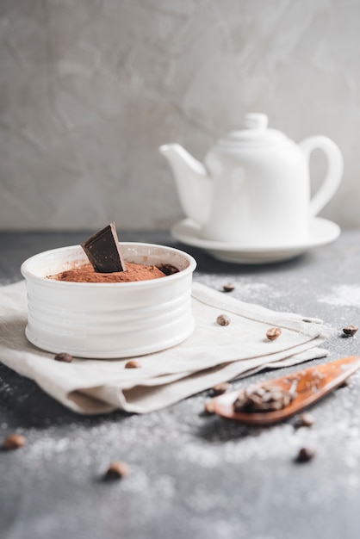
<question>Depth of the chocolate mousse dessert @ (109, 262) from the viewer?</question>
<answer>68.1 cm</answer>
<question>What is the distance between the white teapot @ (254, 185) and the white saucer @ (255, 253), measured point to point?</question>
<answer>5.8 cm</answer>
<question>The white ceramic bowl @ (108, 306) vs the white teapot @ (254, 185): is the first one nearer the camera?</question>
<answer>yep</answer>
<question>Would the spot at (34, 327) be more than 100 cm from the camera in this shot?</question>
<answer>nope</answer>
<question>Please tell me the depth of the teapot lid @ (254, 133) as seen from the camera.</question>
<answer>85.7 cm</answer>
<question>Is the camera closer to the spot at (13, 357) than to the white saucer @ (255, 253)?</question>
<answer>yep</answer>
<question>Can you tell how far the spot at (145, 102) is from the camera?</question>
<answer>98.3 cm</answer>
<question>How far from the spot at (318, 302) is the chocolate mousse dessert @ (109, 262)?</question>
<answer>18.0 cm</answer>
